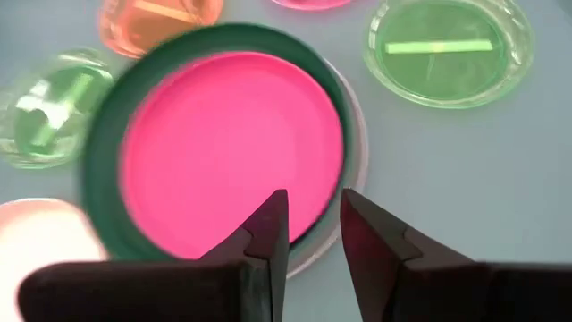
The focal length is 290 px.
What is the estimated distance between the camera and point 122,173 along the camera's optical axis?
0.270 meters

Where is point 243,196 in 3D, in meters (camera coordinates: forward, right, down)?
(0.251, -0.036, 0.030)

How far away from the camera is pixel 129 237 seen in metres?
0.249

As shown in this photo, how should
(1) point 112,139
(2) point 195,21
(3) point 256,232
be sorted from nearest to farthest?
(3) point 256,232, (1) point 112,139, (2) point 195,21

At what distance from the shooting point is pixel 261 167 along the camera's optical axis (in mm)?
259

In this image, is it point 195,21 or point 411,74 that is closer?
point 411,74

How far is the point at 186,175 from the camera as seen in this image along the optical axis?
26.2cm

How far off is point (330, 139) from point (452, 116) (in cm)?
12.2

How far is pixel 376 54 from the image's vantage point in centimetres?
30.7

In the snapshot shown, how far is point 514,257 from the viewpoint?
22.2 centimetres

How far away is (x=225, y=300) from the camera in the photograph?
3.6 centimetres

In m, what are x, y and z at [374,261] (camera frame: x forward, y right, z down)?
(0.076, 0.023, 0.026)

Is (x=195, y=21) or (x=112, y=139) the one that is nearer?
(x=112, y=139)

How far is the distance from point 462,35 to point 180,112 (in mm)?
299

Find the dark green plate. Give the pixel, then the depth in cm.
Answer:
[96, 179], 27.2 cm

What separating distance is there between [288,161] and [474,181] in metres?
0.161

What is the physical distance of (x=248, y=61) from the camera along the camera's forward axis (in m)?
0.290

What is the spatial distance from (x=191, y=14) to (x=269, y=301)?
1.245ft
